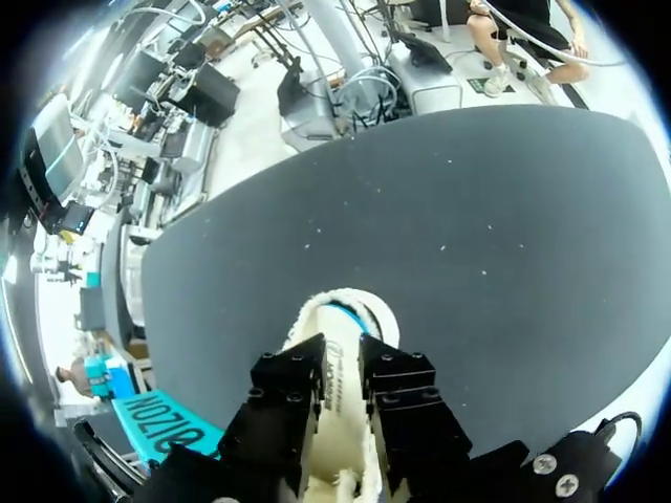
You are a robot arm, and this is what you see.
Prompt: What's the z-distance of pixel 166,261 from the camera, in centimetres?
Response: 33.3

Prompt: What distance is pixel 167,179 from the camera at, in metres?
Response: 1.478

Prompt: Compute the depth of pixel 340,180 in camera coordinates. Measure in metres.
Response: 0.204

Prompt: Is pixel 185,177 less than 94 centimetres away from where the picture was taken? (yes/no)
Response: no

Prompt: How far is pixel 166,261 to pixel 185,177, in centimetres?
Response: 172.9

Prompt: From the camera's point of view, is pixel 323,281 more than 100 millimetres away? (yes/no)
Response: yes

